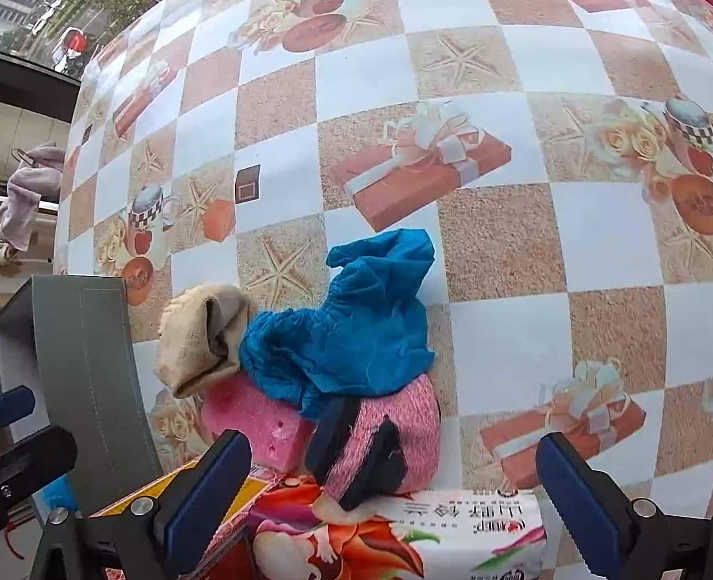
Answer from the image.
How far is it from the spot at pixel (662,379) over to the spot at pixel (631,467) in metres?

0.058

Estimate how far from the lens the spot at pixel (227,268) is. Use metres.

0.222

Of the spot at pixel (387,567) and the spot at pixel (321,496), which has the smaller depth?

spot at pixel (387,567)

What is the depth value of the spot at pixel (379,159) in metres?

0.193

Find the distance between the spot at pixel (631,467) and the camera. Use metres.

0.139

